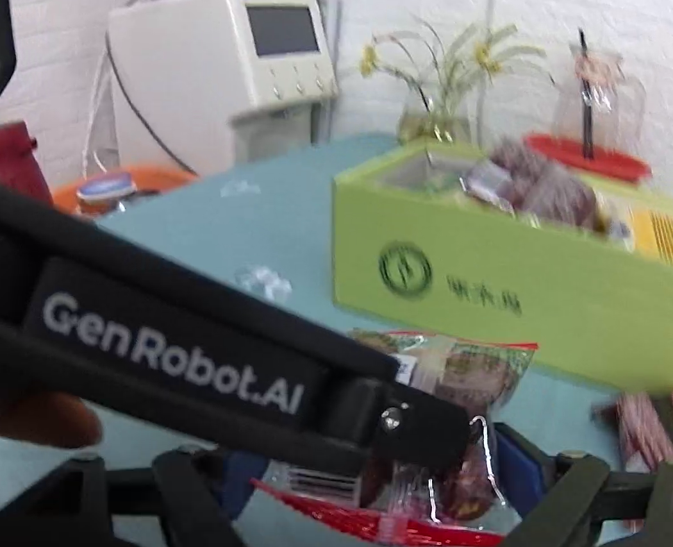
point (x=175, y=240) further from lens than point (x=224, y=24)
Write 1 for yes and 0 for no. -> 0
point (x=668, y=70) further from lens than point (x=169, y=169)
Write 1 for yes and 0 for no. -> 0
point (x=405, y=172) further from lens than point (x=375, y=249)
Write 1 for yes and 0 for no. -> 1
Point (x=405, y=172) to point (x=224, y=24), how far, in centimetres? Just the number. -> 50.0
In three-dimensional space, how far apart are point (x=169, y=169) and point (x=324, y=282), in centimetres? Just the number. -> 63.0
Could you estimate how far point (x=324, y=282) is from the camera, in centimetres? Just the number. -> 36.3
